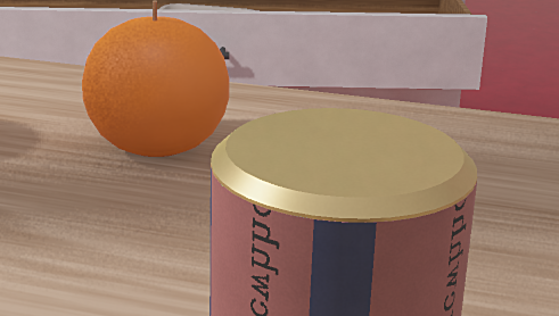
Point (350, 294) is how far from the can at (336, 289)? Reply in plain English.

Straight line: 0.4 centimetres.

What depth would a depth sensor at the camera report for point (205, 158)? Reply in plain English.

57.4 centimetres from the camera.

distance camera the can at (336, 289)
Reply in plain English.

Roughly 27.2 centimetres from the viewpoint.

